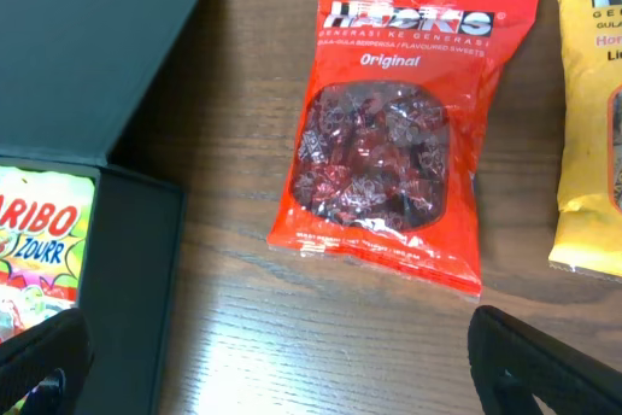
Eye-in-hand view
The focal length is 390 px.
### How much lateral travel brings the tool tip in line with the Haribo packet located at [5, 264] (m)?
0.176 m to the left.

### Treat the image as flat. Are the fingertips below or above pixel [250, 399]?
Above.

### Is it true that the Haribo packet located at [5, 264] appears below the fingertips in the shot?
No.

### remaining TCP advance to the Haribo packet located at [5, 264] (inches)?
Roughly 5.5 in.

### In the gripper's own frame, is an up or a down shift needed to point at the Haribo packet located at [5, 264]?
Down.

